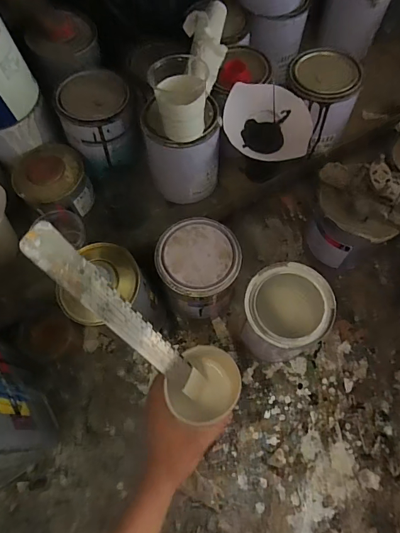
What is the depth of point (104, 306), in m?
0.401
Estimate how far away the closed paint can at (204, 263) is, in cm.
54.5
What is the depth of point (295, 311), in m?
0.470
